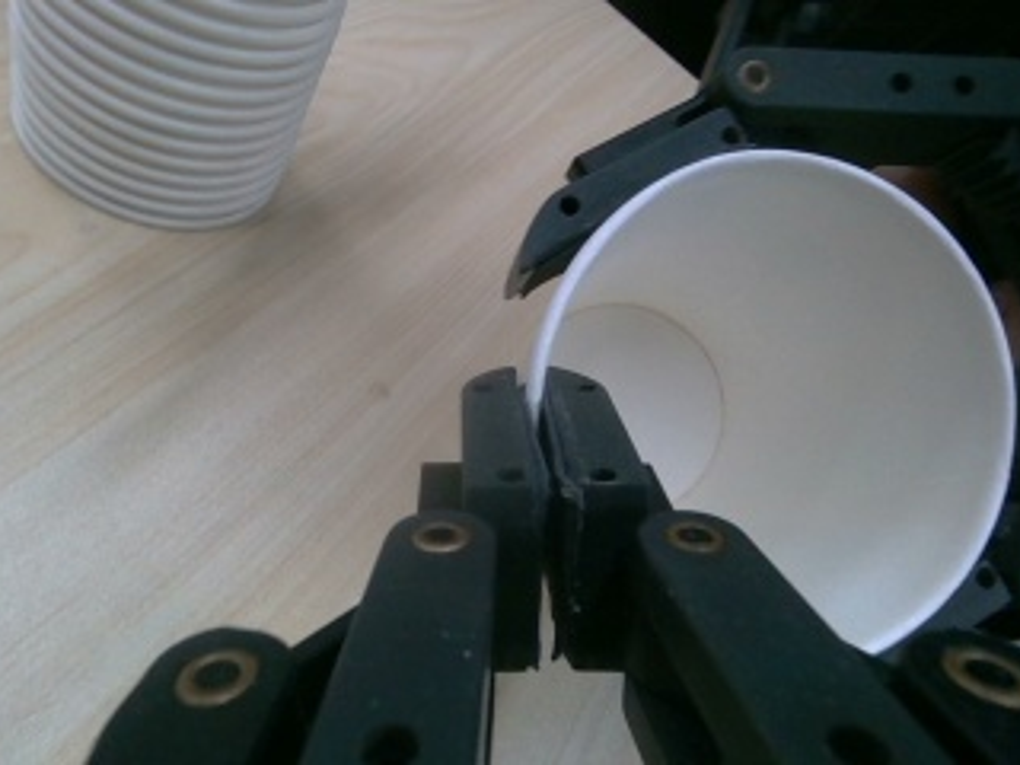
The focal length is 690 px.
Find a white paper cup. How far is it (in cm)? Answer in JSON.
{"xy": [164, 87], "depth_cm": 15.6}
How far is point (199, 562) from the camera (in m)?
0.15
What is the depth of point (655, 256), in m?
0.11
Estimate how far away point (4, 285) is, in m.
0.16
